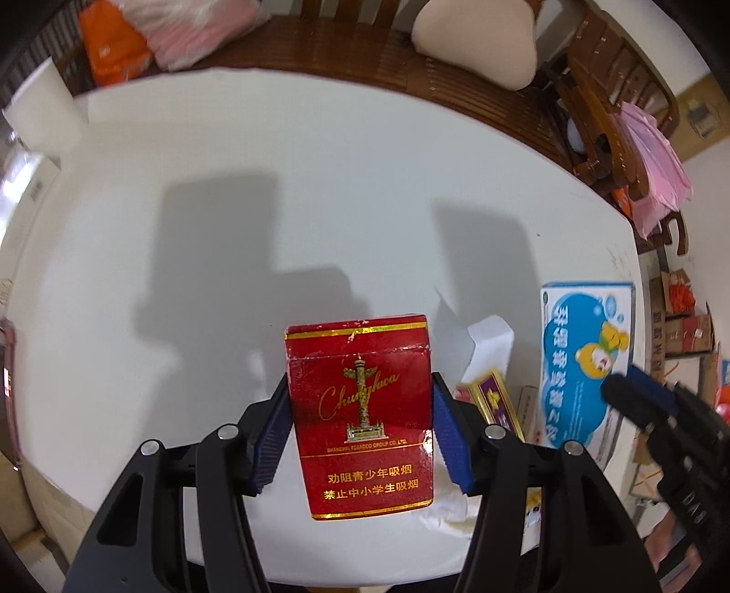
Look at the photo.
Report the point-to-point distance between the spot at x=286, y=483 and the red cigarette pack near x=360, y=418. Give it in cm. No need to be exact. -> 11
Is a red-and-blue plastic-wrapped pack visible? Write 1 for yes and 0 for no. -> 0
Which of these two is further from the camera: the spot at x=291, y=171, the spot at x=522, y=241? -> spot at x=522, y=241
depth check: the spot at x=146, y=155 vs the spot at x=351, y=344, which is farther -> spot at x=146, y=155
